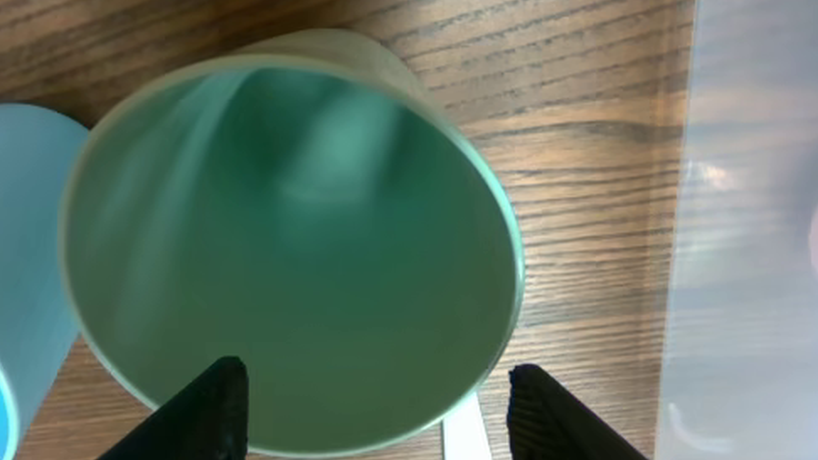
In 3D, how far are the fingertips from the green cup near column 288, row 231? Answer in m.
0.07 m
